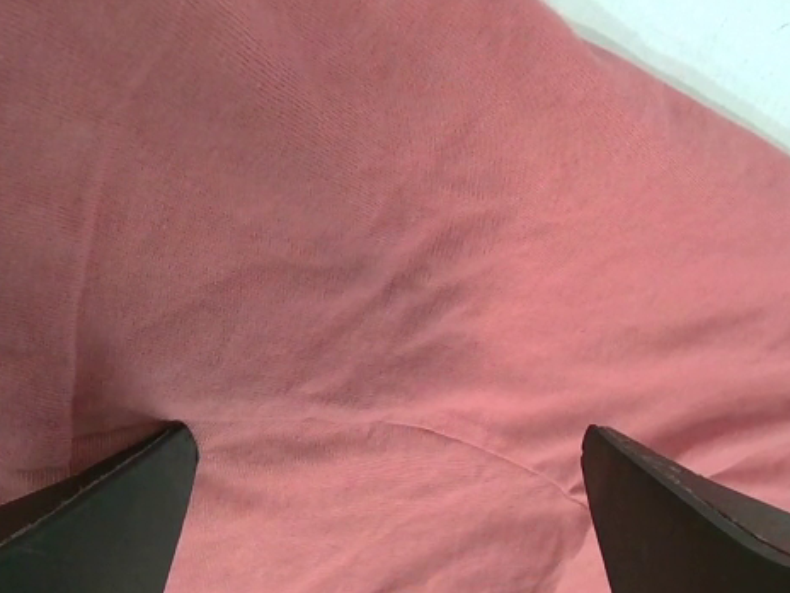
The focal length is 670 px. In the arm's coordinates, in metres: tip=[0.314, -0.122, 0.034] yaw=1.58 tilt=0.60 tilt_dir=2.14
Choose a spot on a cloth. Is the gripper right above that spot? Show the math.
Cloth: pixel (320, 205)
Going straight down, the gripper lands at: (324, 395)
Offset right in the picture ≈ 0.001 m
Offset up in the picture ≈ 0.049 m
Picture right, in the arm's axes = (cos(yaw), sin(yaw)) = (cos(1.58), sin(1.58)) = (-0.009, 1.000)
Picture up, in the arm's axes = (-sin(yaw), cos(yaw)) = (-1.000, -0.009)
Move = offset right × picture right + offset up × picture up = 0.001 × (-0.009, 1.000) + 0.049 × (-1.000, -0.009) = (-0.049, 0.001) m
Goal = tip + move = (0.314, -0.122) + (-0.049, 0.001) = (0.265, -0.121) m
Distance to move = √((-0.049)² + 0.001²) = 0.049 m
Lined up (within 0.02 m)? 0.049 ≥ 0.02, so no
